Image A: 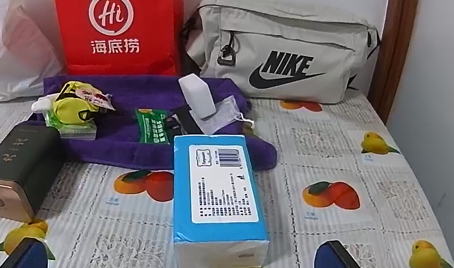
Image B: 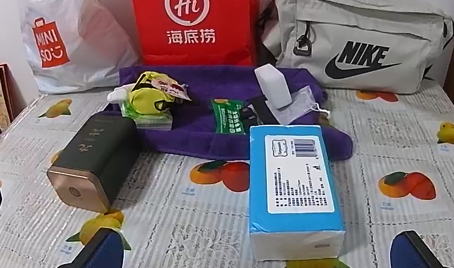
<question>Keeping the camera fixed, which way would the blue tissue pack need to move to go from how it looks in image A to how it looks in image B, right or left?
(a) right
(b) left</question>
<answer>a</answer>
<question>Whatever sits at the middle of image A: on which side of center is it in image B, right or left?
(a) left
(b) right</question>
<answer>b</answer>
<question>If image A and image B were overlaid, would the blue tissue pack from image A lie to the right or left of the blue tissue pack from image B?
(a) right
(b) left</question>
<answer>b</answer>
